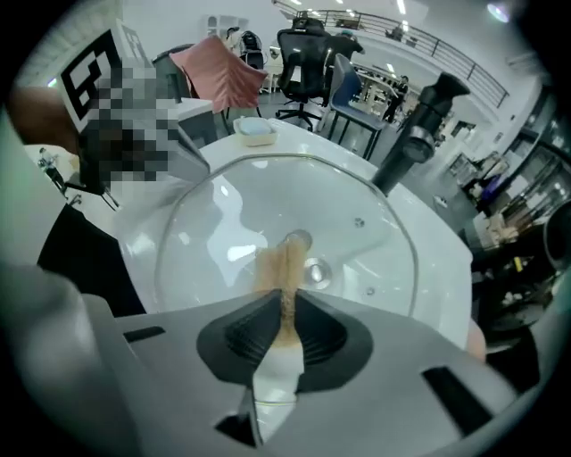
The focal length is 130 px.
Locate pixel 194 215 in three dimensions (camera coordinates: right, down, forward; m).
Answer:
(-0.121, -0.014, 0.155)

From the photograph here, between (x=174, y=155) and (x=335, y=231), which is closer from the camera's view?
(x=174, y=155)

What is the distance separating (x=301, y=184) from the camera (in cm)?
22.2

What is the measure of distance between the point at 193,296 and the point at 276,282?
0.320ft

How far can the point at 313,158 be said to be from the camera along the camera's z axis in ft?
0.728

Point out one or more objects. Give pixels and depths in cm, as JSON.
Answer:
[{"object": "brown sponge", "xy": [278, 263], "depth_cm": 12.2}]

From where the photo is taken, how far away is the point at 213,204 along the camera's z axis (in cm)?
17.1

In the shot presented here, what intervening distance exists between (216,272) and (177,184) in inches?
5.59

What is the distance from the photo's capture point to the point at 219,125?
1.260 m

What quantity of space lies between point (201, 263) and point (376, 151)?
81.16 inches

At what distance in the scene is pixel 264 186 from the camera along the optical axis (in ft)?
0.685

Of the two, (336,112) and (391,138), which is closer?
(336,112)

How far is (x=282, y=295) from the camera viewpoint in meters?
0.105

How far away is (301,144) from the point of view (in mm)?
245

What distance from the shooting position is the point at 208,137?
512mm

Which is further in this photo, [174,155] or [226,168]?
[226,168]

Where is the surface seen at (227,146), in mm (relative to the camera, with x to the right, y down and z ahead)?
(-114, -152, 223)

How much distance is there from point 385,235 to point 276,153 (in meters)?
0.233
